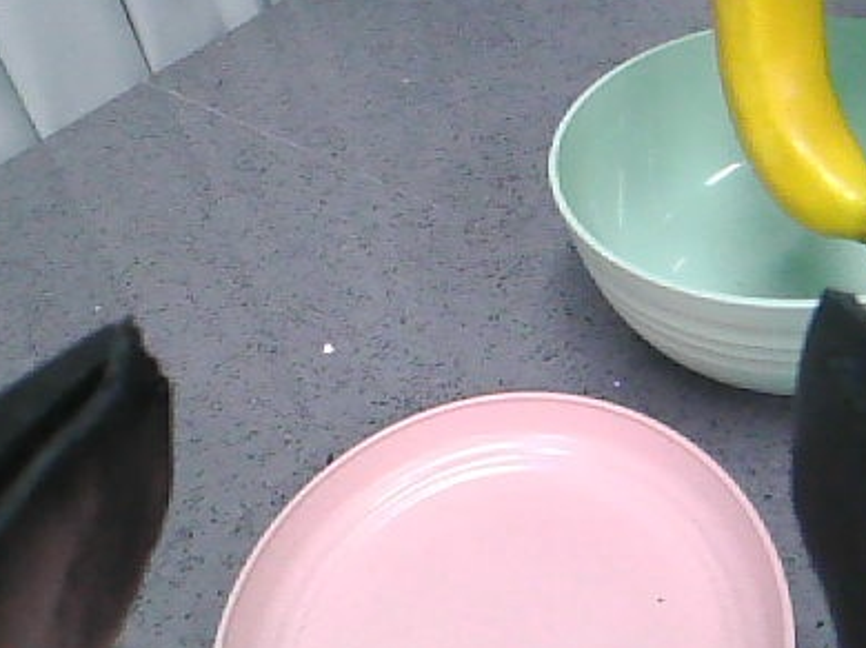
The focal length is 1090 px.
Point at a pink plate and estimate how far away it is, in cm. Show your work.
Location: (534, 571)
Endpoints: (243, 571), (780, 571)
Apparent size = 780 − 243 = 537 px
True size ≈ 19.2 cm
Distance from the camera = focal length × true size / apparent size = 1090 × 19.2 / 537 = 39.0 cm
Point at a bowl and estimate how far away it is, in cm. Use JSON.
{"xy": [680, 234], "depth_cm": 52.2}
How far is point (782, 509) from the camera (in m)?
0.415
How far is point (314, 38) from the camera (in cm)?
81.2
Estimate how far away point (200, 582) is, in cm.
43.6
